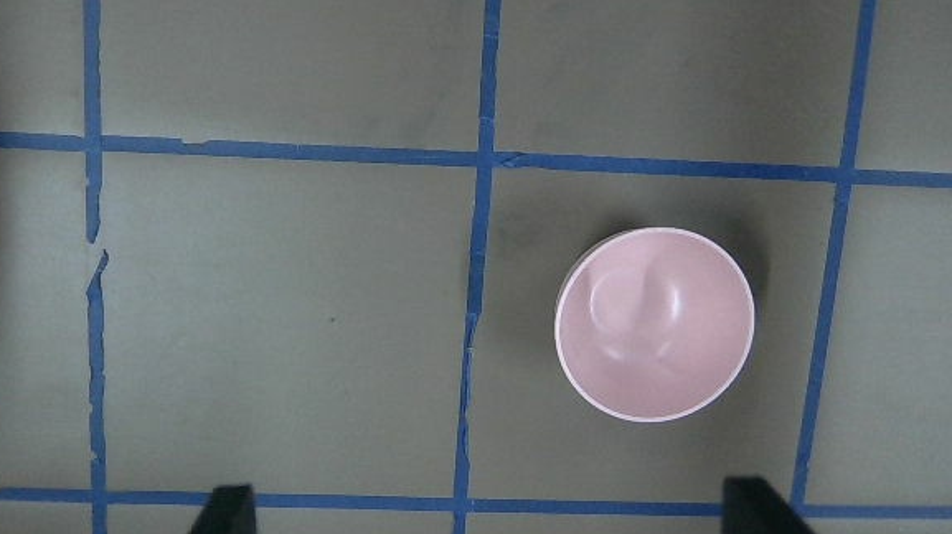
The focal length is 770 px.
the small deep pink bowl at column 657, row 302 L/R of the gripper: right
the small deep pink bowl at column 657, row 302 offset from fingertips along pointing direction: 33.4 cm
